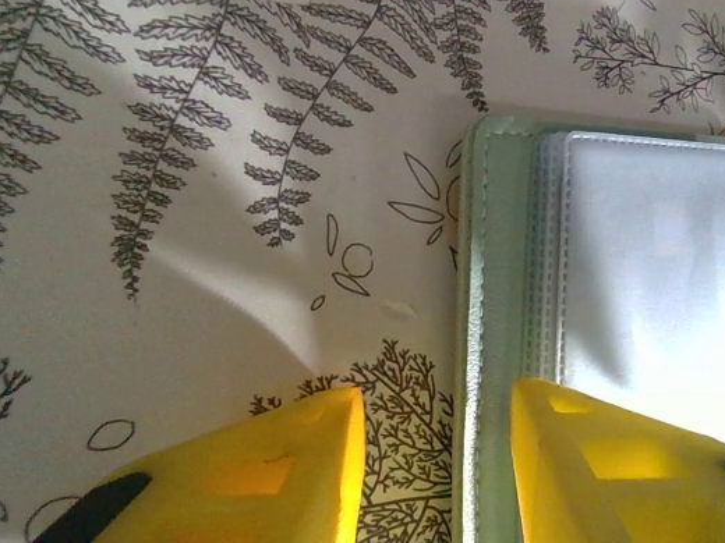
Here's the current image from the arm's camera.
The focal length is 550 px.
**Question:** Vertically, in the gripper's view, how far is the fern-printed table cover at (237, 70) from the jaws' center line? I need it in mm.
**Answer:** up: 54

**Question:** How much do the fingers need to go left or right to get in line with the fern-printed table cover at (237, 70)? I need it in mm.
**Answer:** left: 32

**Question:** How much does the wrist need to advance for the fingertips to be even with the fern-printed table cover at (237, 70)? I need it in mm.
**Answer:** 19

